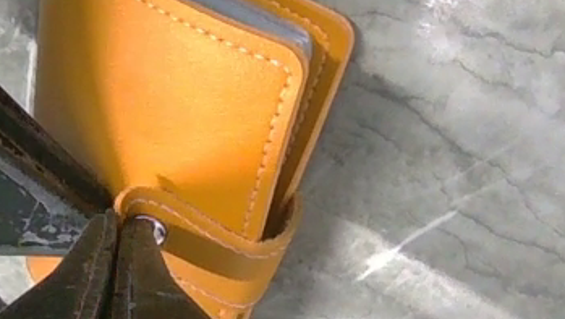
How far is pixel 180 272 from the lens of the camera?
0.492 ft

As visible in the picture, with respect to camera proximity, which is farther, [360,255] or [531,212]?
[360,255]

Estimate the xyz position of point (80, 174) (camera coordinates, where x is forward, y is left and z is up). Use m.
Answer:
(0.153, 0.045, -0.003)

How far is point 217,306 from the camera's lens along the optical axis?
0.510ft

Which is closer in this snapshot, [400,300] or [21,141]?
[21,141]

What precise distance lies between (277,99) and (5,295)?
187 mm

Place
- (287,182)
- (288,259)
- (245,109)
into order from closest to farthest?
1. (245,109)
2. (287,182)
3. (288,259)

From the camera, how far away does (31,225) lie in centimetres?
15.0

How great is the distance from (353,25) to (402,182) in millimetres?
34

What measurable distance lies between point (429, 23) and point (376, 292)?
0.208ft

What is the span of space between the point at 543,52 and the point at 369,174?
0.042m

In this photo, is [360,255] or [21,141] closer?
[21,141]

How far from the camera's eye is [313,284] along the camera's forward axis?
0.175m

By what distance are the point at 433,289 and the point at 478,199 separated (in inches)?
0.97

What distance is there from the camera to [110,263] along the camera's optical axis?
11.2 centimetres

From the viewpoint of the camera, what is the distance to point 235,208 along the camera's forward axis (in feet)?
0.457

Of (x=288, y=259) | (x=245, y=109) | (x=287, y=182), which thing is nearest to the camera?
(x=245, y=109)

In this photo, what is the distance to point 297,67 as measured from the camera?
0.123 meters

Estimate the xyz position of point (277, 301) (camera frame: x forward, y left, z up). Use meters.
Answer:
(0.184, 0.002, -0.036)

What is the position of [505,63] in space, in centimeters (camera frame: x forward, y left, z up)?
(13.1, -3.8, 1.7)

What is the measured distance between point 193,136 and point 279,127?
0.75 inches

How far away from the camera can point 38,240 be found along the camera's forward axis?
0.152m

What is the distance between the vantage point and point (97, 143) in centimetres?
15.2
